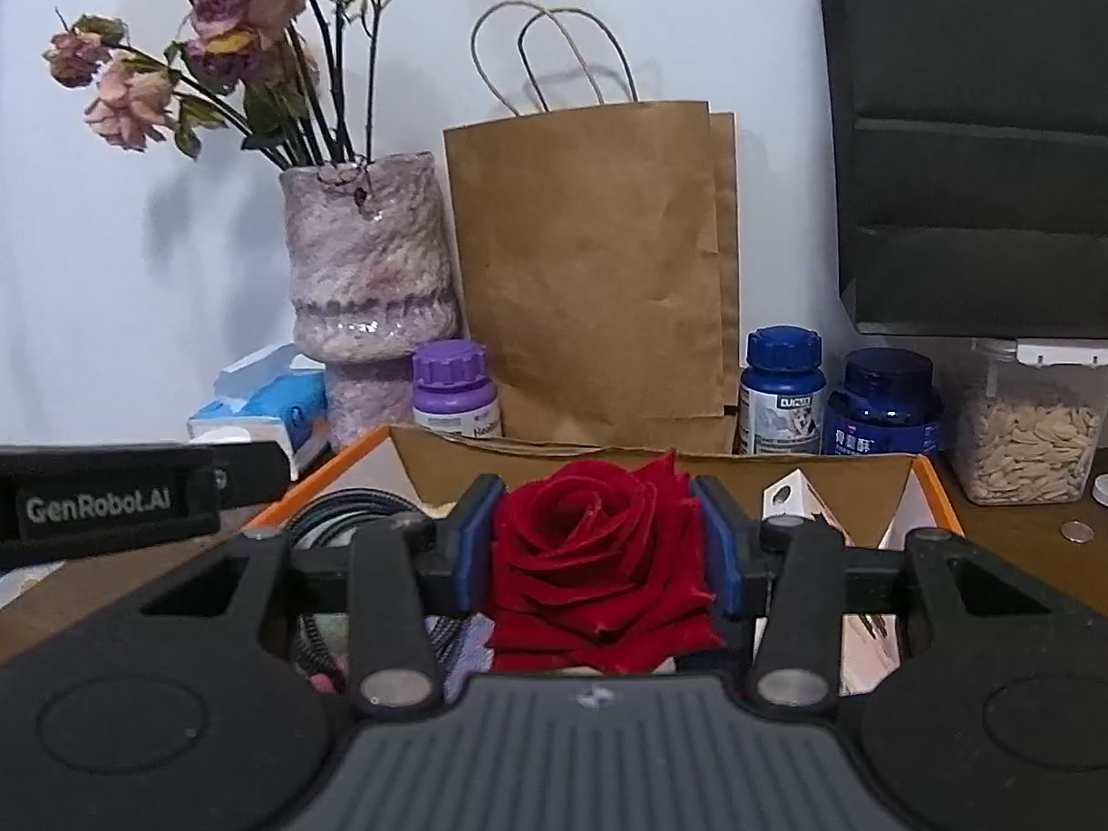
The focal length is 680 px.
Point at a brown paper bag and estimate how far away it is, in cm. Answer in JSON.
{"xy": [593, 230], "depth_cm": 44.5}
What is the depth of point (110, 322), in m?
0.717
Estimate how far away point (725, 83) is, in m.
0.467
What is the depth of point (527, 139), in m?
0.451
